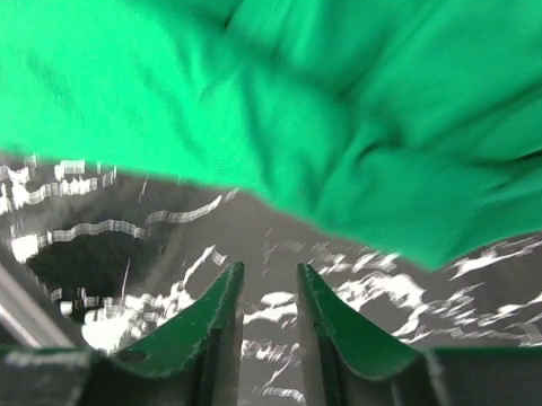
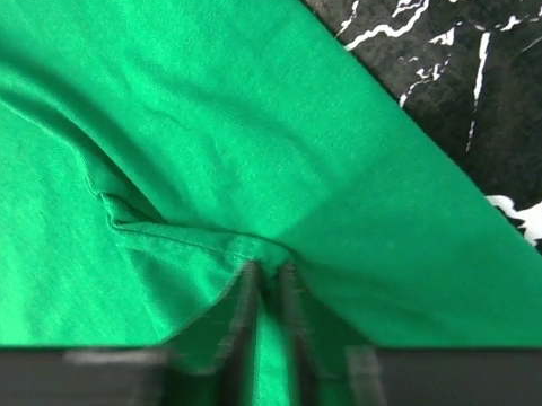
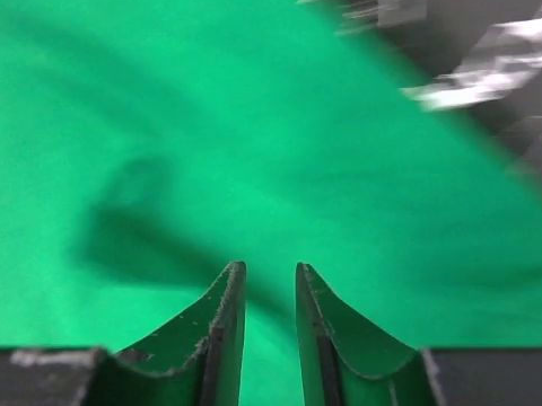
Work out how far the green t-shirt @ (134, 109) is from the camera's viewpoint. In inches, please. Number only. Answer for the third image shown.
8.7
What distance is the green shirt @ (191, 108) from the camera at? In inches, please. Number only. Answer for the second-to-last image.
5.9
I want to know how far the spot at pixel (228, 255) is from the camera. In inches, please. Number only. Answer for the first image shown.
9.4
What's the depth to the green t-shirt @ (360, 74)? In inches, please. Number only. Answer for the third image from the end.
6.4
